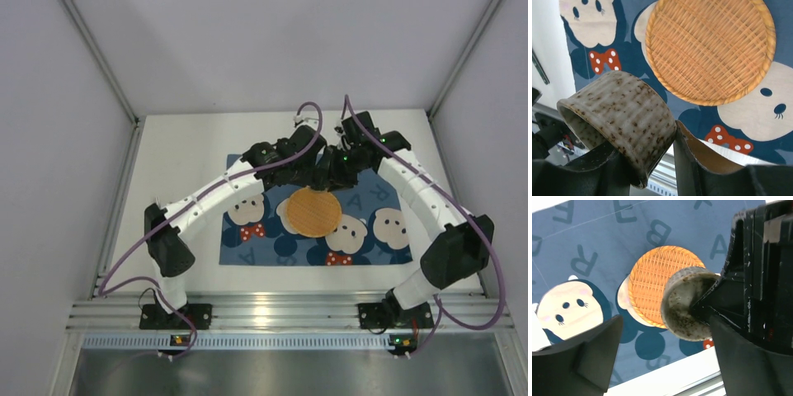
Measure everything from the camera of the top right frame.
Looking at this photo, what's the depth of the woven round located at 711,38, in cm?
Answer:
It's 27.0 cm away.
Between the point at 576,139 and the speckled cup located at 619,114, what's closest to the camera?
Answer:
It's the speckled cup located at 619,114.
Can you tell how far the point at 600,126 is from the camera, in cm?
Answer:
8.8 cm or so.
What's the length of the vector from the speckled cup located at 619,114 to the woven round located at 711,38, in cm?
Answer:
Straight line: 21.7 cm.
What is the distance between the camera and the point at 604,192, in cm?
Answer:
About 6.1 cm.
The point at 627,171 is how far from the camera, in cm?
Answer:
Maybe 10.4 cm.
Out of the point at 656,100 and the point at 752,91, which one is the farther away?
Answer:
Probably the point at 752,91.
